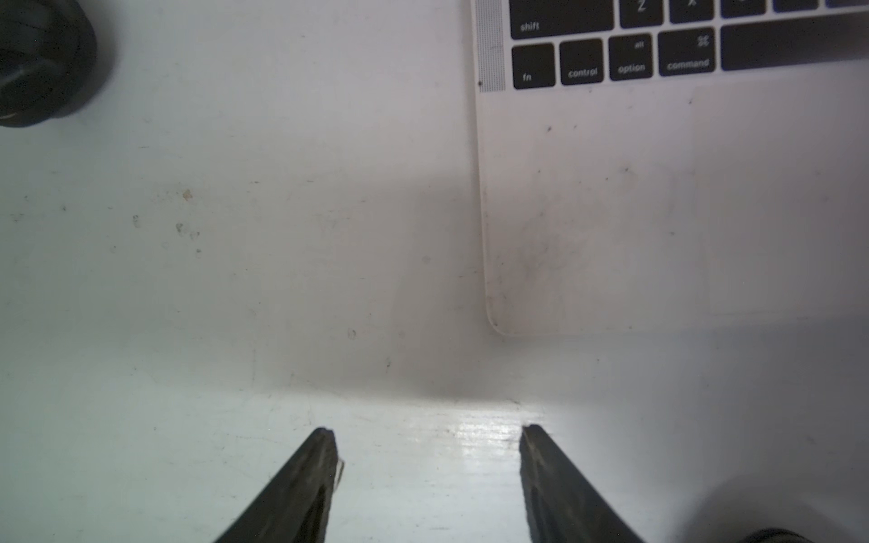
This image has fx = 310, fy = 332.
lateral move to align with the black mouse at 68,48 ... left 145 mm
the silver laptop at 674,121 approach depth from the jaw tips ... 70 mm
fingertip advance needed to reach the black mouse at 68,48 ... 84 mm
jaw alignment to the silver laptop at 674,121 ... right 97 mm, up 82 mm
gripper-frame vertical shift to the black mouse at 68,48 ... up 107 mm
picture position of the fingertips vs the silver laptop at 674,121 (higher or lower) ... lower
